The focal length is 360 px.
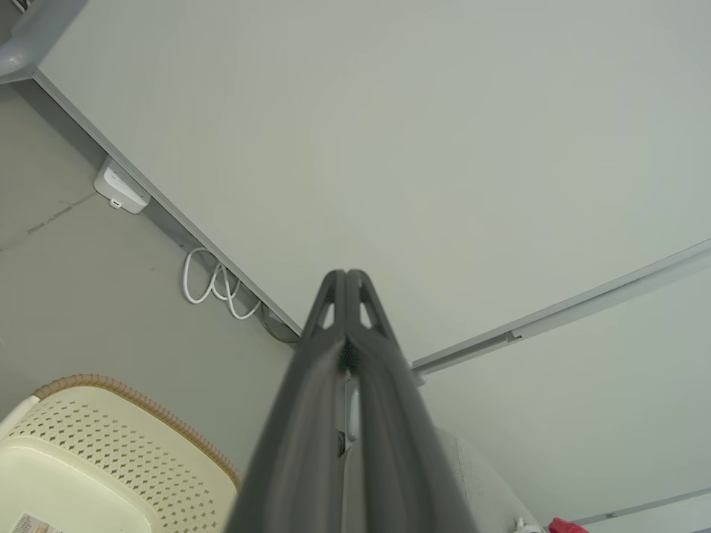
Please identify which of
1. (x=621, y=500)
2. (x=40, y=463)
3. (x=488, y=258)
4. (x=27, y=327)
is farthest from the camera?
(x=621, y=500)

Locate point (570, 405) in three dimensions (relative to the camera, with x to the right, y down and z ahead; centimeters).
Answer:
(60.4, 39.1, 101.9)

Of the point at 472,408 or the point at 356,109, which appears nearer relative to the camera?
the point at 356,109

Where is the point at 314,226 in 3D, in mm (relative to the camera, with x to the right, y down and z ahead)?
(-80, -77, 708)

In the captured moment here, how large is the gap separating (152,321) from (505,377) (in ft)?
2.75

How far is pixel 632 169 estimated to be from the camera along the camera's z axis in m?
0.62

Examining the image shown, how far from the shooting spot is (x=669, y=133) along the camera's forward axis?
58.3 centimetres

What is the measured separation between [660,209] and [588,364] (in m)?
0.44

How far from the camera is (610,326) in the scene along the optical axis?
842 millimetres

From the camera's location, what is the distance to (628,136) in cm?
59.0

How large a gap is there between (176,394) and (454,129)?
640 millimetres

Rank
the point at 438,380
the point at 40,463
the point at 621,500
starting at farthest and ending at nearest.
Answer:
the point at 621,500, the point at 438,380, the point at 40,463

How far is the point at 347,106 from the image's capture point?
0.58 meters

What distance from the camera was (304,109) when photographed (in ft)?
1.91

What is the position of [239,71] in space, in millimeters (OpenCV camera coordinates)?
(-180, -303, 551)

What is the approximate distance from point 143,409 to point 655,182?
2.838ft

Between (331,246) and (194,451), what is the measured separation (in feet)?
1.38

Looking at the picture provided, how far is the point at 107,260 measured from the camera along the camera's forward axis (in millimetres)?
610

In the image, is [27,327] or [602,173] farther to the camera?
[602,173]

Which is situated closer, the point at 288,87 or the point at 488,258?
the point at 288,87

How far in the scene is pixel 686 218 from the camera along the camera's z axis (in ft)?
2.21

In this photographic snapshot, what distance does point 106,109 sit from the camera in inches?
23.13

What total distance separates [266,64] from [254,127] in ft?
0.33
